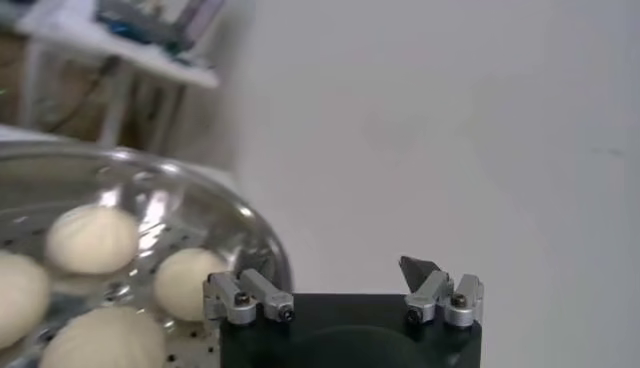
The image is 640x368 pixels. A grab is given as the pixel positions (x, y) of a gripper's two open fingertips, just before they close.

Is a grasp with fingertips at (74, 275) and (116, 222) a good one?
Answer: Yes

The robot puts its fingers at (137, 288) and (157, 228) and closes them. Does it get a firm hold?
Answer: No

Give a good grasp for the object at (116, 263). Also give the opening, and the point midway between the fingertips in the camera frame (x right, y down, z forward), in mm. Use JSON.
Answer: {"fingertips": [[42, 232], [143, 252]], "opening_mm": 87, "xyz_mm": [-223, 56, 317]}

